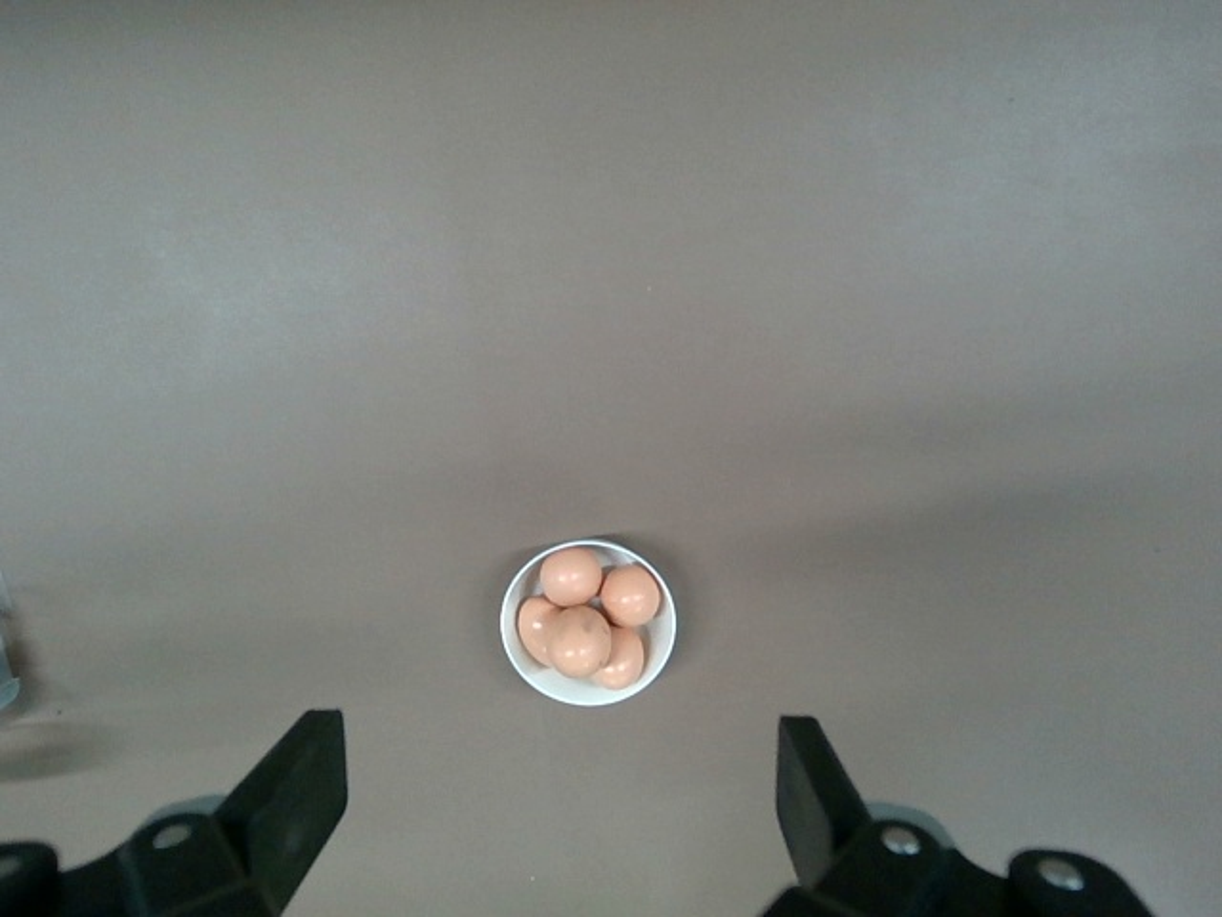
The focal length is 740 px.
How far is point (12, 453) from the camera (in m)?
0.524
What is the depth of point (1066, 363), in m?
0.511
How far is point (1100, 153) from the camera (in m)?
0.485
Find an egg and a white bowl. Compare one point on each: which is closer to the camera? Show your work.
Egg: at (579, 635), depth ≈ 46.4 cm
White bowl: at (579, 692), depth ≈ 51.3 cm
Compare the depths: 46.4 < 51.3
Answer: egg
